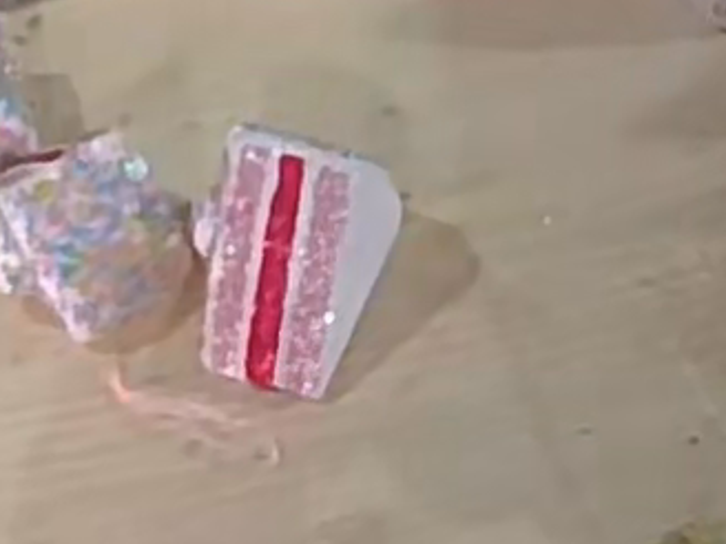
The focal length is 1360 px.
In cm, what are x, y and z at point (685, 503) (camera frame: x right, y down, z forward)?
(11.5, 8.3, 47.4)

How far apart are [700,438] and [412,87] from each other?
0.203 meters

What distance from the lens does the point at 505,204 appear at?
1.832ft

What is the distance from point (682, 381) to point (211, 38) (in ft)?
0.852

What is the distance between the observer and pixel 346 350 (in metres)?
0.518

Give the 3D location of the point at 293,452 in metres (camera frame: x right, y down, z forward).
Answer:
(-0.025, 0.066, 0.502)

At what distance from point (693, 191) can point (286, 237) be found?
0.171m

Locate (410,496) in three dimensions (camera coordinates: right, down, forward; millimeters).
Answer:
(17, 81, 488)

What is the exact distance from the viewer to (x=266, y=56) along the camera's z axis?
1.993 ft

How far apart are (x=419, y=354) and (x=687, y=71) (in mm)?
182

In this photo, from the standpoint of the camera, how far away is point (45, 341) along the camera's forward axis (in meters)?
0.540

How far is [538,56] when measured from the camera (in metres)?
0.599

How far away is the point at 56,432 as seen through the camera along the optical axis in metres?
0.517

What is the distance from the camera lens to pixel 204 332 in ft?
1.714

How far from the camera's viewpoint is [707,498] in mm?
474

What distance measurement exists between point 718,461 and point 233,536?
0.581 ft

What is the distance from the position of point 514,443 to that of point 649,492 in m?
0.053

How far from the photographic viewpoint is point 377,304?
0.533m
